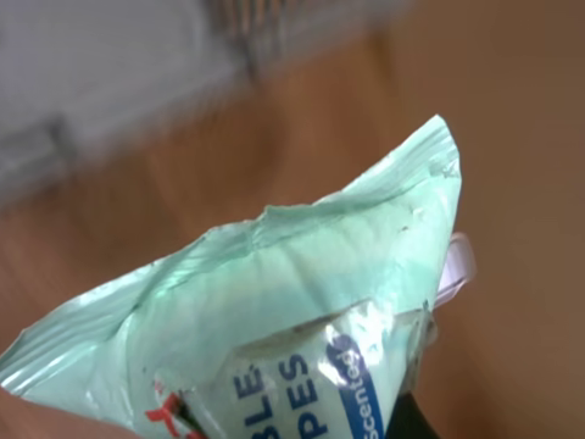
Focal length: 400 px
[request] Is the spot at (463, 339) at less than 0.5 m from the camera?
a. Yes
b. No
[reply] b
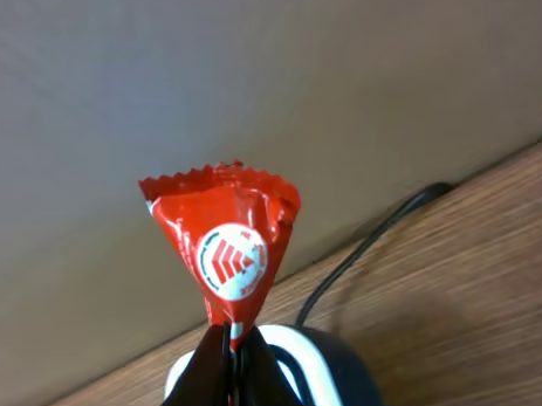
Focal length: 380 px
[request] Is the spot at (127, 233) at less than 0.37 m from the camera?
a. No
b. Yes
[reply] b
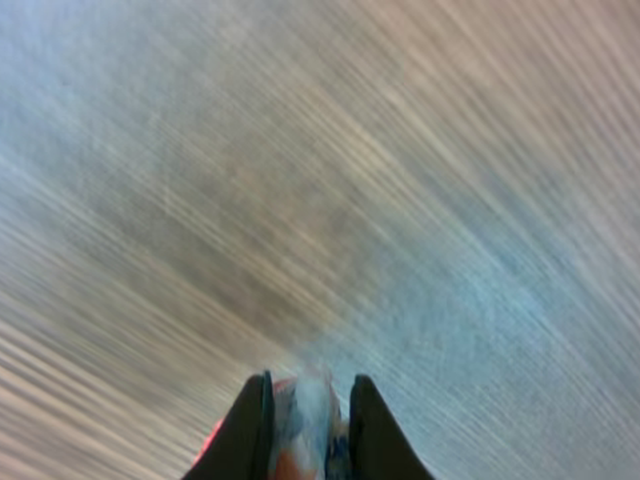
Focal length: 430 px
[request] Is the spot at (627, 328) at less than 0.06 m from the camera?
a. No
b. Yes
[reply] a
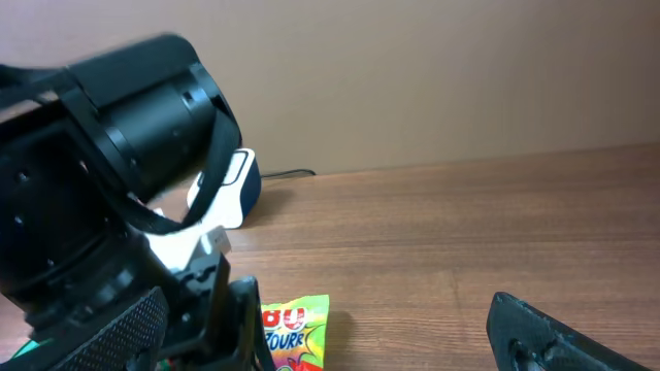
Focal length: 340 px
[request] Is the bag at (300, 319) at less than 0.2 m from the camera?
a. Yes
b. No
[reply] b
